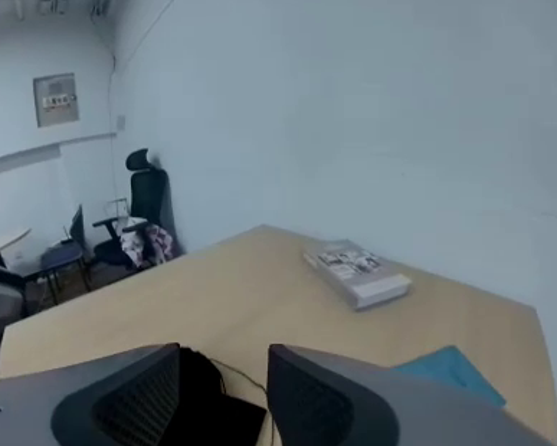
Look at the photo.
### Tell me if the surface at x=192, y=36 is farther away than the surface at x=117, y=124. (Y/N)
N

### Tell me if the surface at x=147, y=311 is farther away than the surface at x=102, y=249. (Y/N)
N

### Tell me if the surface at x=268, y=123 is farther away than the surface at x=51, y=108. (Y/N)
N

### Depth reading at the surface at x=101, y=153? Use centimetres. Roughly is fine. Reply in plain English.
The surface at x=101, y=153 is at a depth of 184 centimeters.

